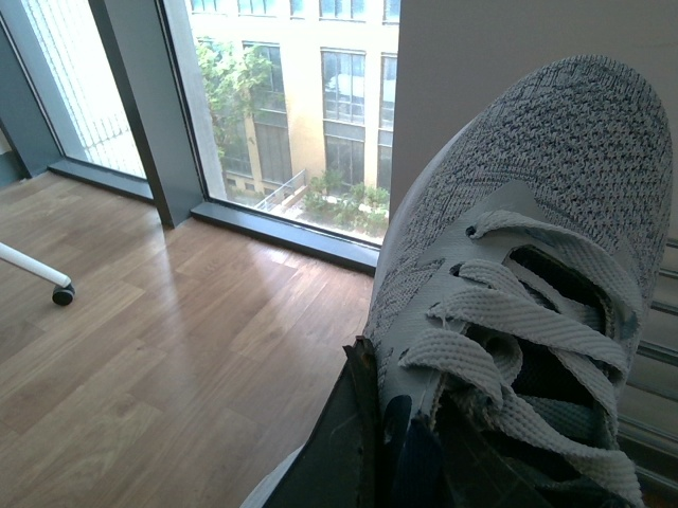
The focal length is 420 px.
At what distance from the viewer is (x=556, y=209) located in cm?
11.1

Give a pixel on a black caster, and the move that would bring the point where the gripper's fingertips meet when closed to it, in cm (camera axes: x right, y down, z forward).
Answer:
(64, 295), offset (-73.9, 7.4, 101.3)

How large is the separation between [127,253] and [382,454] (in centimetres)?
140.7

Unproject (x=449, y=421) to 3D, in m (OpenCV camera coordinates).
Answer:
(0.018, 0.026, 0.068)

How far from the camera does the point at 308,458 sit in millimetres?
62

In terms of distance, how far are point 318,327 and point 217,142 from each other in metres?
0.712

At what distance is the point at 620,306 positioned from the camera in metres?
0.100

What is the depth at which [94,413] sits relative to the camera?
0.858 metres

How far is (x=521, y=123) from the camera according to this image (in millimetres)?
125

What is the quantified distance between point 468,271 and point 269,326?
3.205 feet

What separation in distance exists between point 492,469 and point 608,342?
4.8cm

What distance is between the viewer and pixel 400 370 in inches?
3.02

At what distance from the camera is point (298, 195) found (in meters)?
1.273

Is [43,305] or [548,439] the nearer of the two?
[548,439]

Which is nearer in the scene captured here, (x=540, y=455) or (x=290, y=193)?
(x=540, y=455)

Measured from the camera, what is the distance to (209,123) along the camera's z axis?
52.61 inches

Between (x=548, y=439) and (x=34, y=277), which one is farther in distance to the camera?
(x=34, y=277)

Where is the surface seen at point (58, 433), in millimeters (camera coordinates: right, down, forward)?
(-552, 342, 826)
